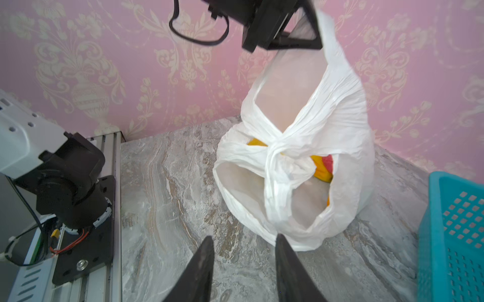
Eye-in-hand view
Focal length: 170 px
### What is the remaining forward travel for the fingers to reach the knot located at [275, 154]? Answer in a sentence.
Projected onto the approach axis, the distance from the fingertips to the knot located at [275, 154] comes to 4.0 in.

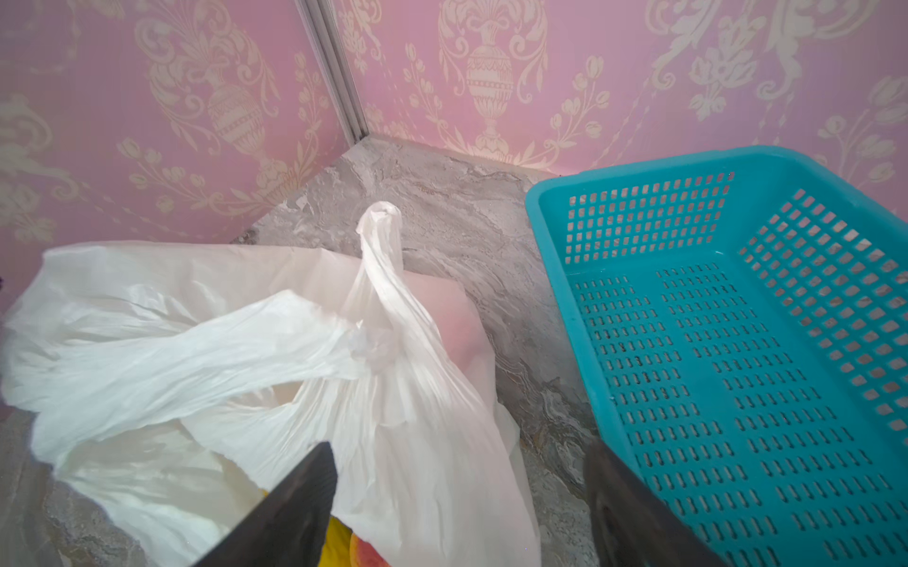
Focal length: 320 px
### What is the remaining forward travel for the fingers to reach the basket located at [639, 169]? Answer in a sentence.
Projected onto the approach axis, the distance from the fingertips to the basket located at [639, 169] comes to 10.8 in.

